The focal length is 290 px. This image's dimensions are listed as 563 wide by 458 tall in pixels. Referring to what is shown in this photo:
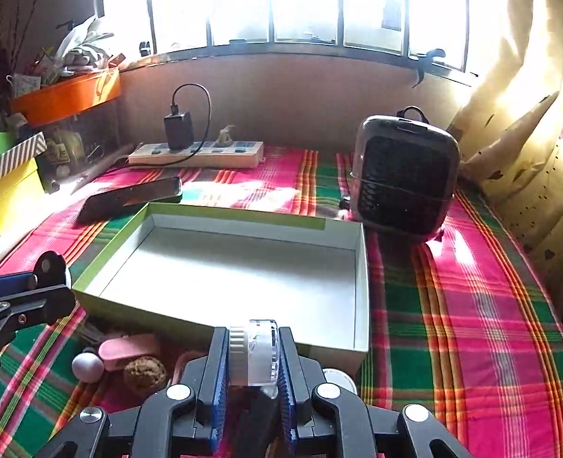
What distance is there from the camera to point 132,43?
52.5cm

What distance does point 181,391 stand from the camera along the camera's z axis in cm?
6.7

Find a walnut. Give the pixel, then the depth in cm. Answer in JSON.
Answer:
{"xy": [144, 373], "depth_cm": 15.4}

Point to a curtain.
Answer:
(556, 112)

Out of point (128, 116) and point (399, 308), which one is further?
point (128, 116)

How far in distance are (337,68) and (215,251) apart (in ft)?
1.492

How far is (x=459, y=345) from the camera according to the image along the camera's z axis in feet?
0.671

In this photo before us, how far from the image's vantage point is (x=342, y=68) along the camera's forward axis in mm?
515

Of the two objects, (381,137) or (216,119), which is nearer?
(381,137)

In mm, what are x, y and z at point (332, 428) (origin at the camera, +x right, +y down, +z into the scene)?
(14, 49, 59)

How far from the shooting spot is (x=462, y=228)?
362mm

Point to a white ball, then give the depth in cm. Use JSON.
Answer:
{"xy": [88, 365], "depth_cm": 15.6}

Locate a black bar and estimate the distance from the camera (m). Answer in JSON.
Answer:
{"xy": [251, 437], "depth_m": 0.128}

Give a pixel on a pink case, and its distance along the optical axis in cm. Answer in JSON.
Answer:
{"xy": [129, 348], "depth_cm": 17.1}

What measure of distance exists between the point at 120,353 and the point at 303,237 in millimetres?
205

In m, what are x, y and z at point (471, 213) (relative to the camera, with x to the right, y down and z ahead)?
(0.313, -0.034, 0.401)

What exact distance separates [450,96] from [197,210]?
555 millimetres

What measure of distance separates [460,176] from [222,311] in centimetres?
51.9

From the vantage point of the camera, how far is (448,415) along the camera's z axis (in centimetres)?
15.4

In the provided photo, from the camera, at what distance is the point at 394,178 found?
0.946 feet

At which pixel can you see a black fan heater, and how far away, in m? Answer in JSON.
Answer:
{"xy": [403, 178], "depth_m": 0.284}

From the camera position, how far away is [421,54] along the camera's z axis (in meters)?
0.473

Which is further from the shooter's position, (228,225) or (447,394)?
(228,225)
